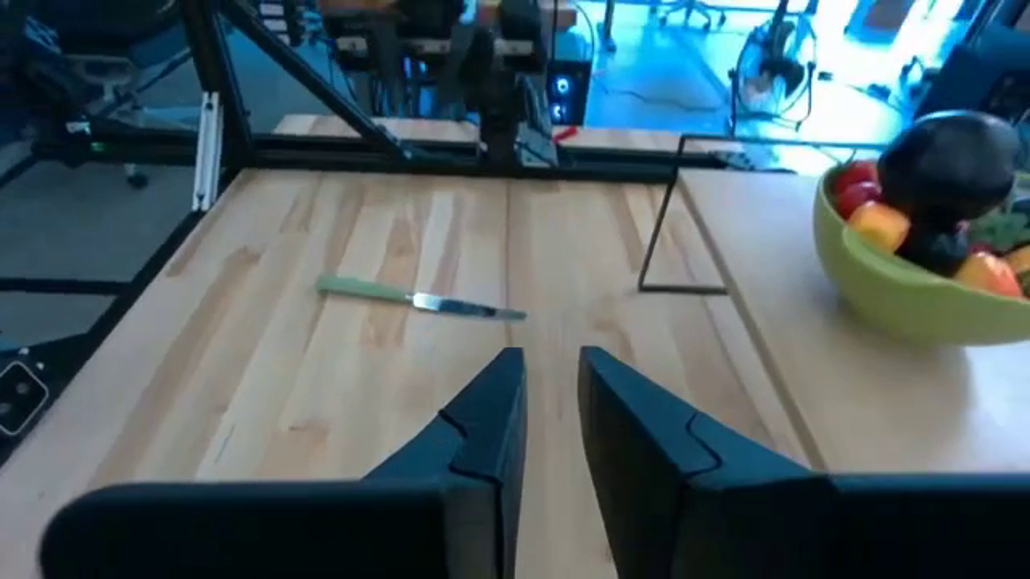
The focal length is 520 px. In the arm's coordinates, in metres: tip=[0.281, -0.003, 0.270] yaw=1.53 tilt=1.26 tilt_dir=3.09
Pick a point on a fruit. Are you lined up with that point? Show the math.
Fruit: at (877, 222)
Going straight down, the gripper lands: below the image
Gap right in the image ≈ 0.186 m
Gap up in the image ≈ 0.164 m
Image right, in the arm's axes = (cos(yaw), sin(yaw)) = (cos(1.53), sin(1.53)) = (0.041, 0.999)
Image up, in the arm's axes = (-sin(yaw), cos(yaw)) = (-0.999, 0.041)
Move = gap right · image right + gap up · image up = 0.186 · (0.041, 0.999) + 0.164 · (-0.999, 0.041) = (-0.156, 0.193) m
Target = tip + move = (0.281, -0.003) + (-0.156, 0.193) = (0.125, 0.190) m
Distance to move = √((-0.156)² + 0.193²) = 0.248 m
Lined up (within 0.02 m)? 0.248 ≥ 0.02, so no
